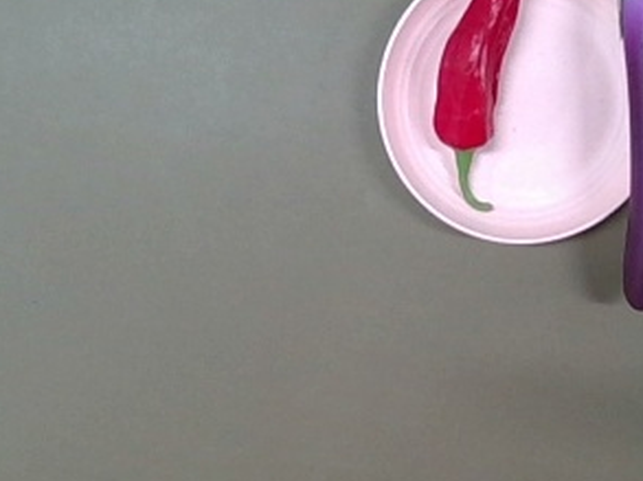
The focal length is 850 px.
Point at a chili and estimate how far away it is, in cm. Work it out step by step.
Location: (475, 60)
Edges: (439, 69), (500, 78)
Apparent size = √((500 - 439)² + (78 - 69)²) = 62 px
True size ≈ 4.1 cm
Distance from the camera = focal length · true size / apparent size = 850 · 4.1 / 62 = 56.2 cm
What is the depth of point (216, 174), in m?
0.622
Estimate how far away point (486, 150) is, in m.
0.605
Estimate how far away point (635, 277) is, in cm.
55.7
